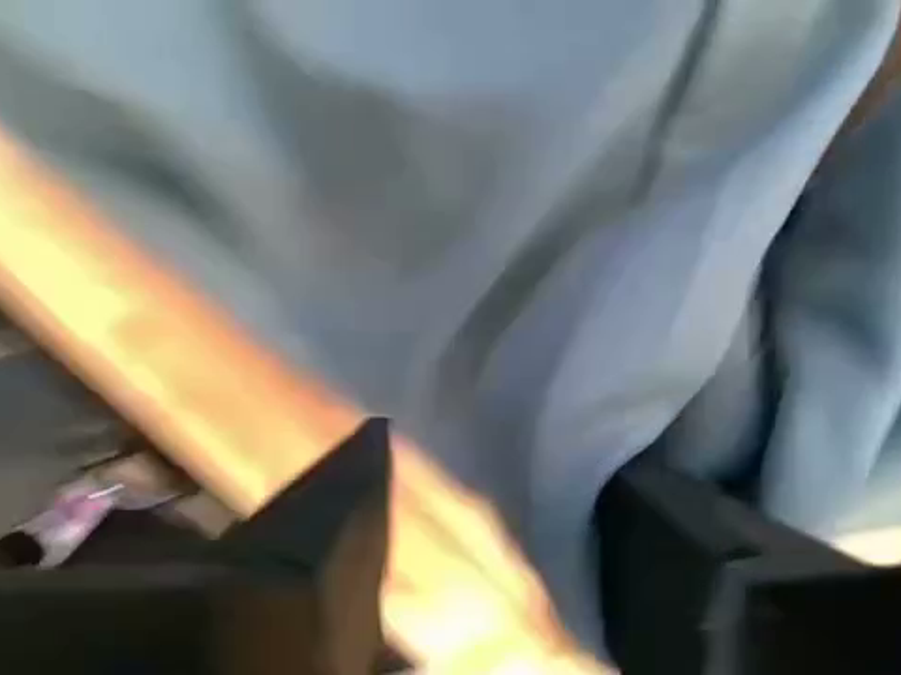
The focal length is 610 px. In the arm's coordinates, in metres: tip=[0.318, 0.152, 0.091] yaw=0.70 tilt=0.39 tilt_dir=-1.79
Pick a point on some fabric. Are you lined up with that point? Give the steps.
Fabric: at (472, 188)
Spot straight below the gripper: (559, 231)
Gap right in the image ≈ -0.027 m
Gap up in the image ≈ 0.012 m
Image right, in the arm's axes = (cos(yaw), sin(yaw)) = (cos(0.70), sin(0.70)) = (0.765, 0.644)
Image up, in the arm's axes = (-sin(yaw), cos(yaw)) = (-0.644, 0.765)
Move = gap right · image right + gap up · image up = -0.027 · (0.765, 0.644) + 0.012 · (-0.644, 0.765) = (-0.028, -0.008) m
New position = tip + move = (0.318, 0.152) + (-0.028, -0.008) = (0.290, 0.144) m
Length of the move = √((-0.028)² + (-0.008)²) = 0.029 m
Lined up (within 0.02 m)? 0.029 ≥ 0.02, so no
